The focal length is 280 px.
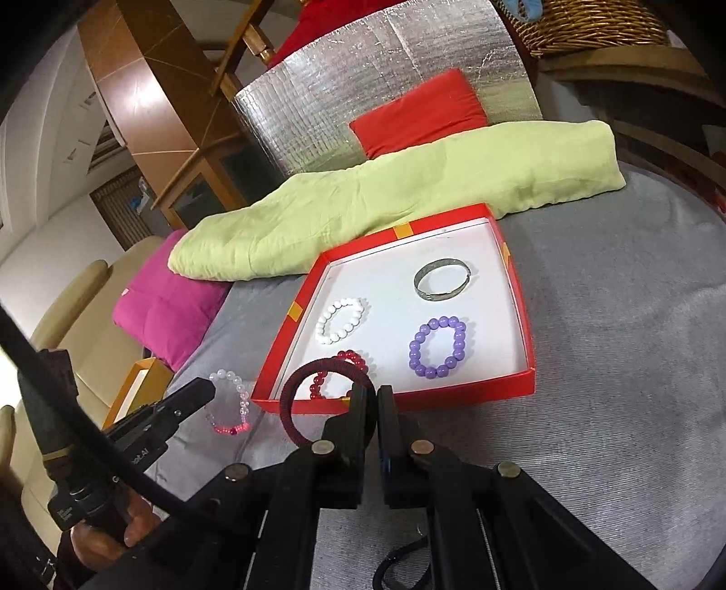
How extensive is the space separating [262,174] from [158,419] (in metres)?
1.087

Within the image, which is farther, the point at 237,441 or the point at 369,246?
the point at 369,246

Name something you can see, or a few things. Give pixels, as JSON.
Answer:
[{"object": "black hair tie", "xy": [404, 567]}, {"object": "dark red hair tie", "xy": [302, 404]}]

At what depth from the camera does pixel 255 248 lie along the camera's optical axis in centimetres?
45.0

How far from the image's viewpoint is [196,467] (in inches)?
10.52

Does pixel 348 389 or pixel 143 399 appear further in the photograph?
pixel 143 399

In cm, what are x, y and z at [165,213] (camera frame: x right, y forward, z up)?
(-89.5, 92.9, 47.2)

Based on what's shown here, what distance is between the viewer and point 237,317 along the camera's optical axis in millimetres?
508

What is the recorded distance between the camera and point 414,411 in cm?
20.4

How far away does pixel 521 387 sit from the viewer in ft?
0.532

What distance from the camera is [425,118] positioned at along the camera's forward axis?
653 mm

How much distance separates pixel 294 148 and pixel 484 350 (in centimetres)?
102.7

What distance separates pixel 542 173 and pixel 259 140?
1017 millimetres

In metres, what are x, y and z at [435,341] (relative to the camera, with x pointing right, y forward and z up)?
(0.059, 0.237, -0.018)

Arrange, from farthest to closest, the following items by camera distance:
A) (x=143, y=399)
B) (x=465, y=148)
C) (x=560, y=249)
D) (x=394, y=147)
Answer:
1. (x=394, y=147)
2. (x=143, y=399)
3. (x=465, y=148)
4. (x=560, y=249)

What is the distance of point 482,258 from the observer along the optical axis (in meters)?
0.289

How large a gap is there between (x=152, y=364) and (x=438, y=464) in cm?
64.6

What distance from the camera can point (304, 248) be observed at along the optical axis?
0.429m
